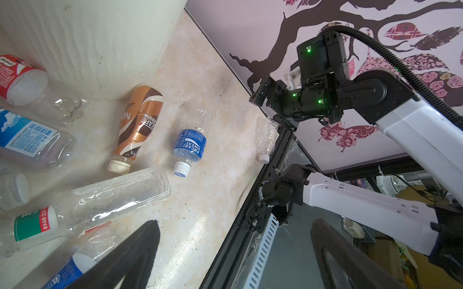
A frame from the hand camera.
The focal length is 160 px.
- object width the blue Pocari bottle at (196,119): 2.4 inches
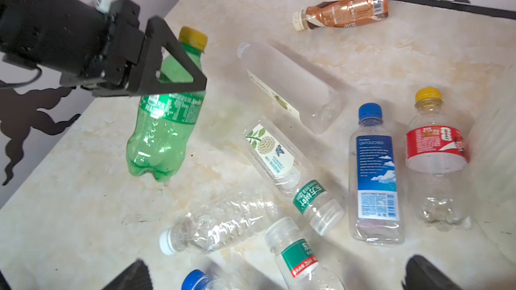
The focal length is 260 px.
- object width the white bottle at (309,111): 2.5 inches
